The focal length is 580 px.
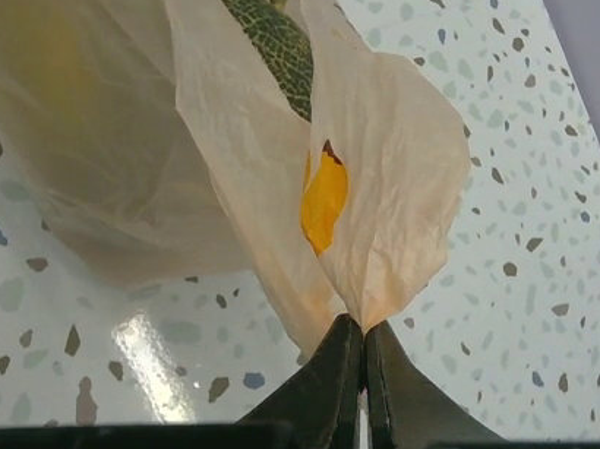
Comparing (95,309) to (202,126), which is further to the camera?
(95,309)

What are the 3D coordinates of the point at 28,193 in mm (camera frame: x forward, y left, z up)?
(366, 161, 18)

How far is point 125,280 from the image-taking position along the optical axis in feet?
1.215

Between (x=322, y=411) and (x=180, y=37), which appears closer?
(x=322, y=411)

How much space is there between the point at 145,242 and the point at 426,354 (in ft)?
0.853

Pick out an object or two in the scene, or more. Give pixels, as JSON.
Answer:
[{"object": "melon", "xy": [274, 47]}]

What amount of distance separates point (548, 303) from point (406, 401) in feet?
1.704

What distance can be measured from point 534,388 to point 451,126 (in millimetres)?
443

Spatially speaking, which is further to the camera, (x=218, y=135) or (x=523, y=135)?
(x=523, y=135)

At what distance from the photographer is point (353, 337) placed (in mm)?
129

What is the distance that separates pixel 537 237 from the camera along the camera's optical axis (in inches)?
22.02

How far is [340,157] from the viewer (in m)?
0.160

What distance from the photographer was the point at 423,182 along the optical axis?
0.508 feet

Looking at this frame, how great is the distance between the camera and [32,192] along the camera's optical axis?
1.139 feet

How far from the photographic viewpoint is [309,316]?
152 mm

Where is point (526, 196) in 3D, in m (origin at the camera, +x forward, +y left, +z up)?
(0.560, -0.228, 0.028)

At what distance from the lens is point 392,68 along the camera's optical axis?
17.5 centimetres

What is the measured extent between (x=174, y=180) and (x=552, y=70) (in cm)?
48.2
